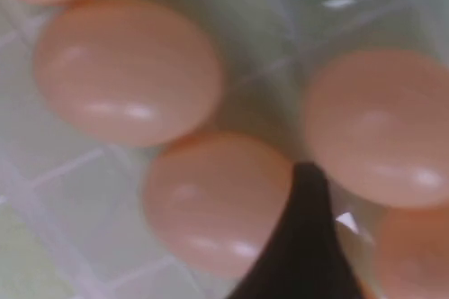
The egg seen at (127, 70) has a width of 5.3 centimetres.
